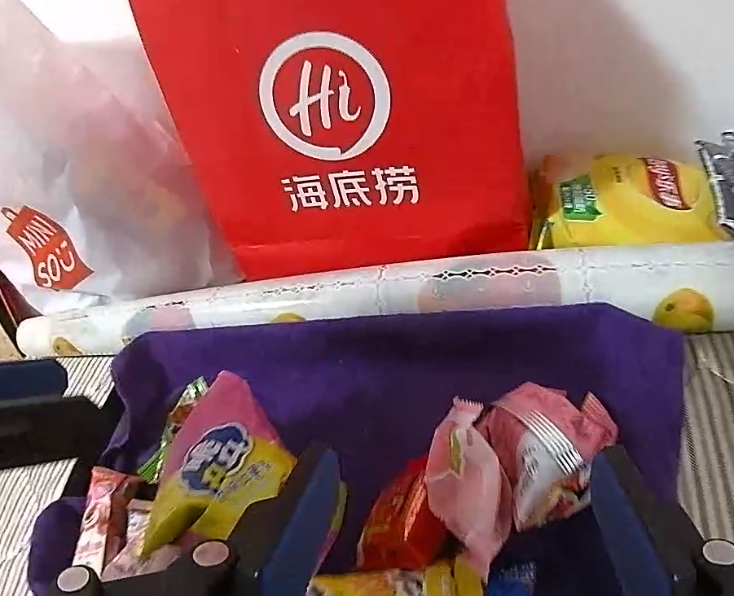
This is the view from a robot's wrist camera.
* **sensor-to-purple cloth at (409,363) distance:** 301mm
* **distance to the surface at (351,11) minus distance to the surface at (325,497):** 137mm
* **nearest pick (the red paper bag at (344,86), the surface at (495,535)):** The surface at (495,535)
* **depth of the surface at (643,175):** 327mm
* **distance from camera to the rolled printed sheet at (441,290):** 294mm
